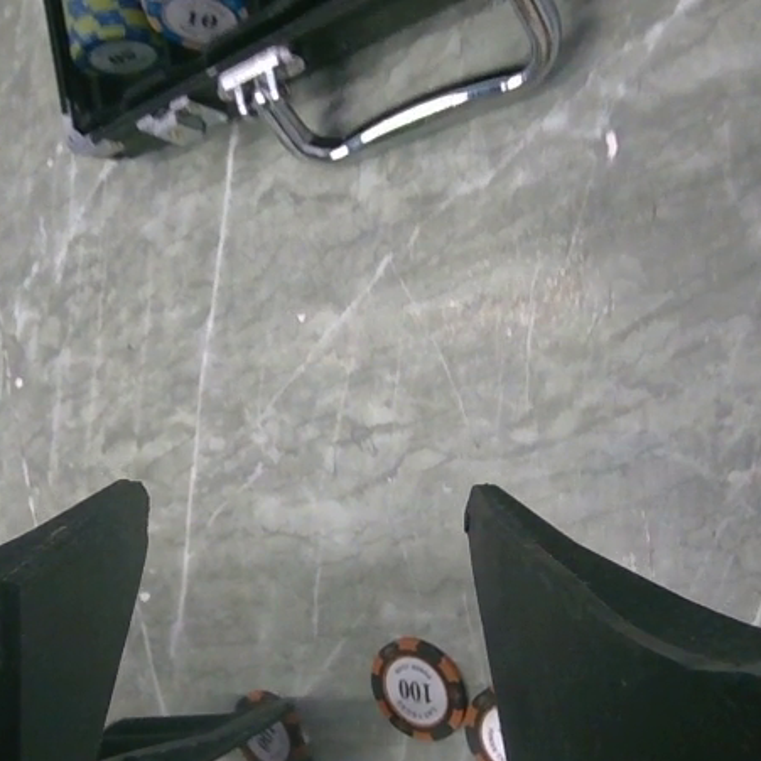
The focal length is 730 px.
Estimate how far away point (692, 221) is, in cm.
21.3
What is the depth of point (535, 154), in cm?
23.7
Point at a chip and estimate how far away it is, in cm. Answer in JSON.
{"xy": [420, 692], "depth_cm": 28.1}
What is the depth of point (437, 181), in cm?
25.7
